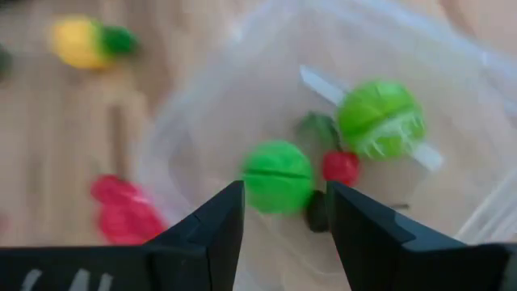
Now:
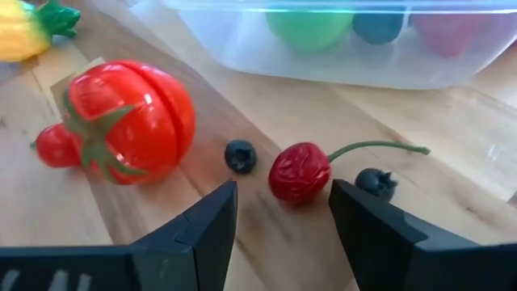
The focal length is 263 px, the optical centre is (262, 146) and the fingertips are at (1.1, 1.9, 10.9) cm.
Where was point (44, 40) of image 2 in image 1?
[108, 59]
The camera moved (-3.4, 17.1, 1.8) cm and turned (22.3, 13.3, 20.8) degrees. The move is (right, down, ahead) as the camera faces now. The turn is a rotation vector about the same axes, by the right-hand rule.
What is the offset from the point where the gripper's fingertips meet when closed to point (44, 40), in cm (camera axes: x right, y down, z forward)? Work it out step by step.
Match in image 1: (108, 59)
Lens distortion: small
Corrected for the turn = (108, 59) rotated by (-22.3, -13.3, -20.8) degrees = (8, 240)
Disparity in y = 240 - 40 = 200 px
Pixels from centre = 240 - 146 = 94 px
Depth = (focal length × move down - pixels from centre × move ahead) / disparity = (263 × 17.1 - 94 × 1.8) / 200 = (4497.3 - 169.2) / 200 = 4328.1 / 200 = 21.6 cm
Right of the camera ≈ -18.2 cm
Down from the camera ≈ -8.8 cm
Offset = (right, down, depth) - fingertips = (-18.2, -8.8, 21.6) - (1.1, 1.9, 10.9) = (-19.3, -10.7, 10.7) cm
Between the fingers? no
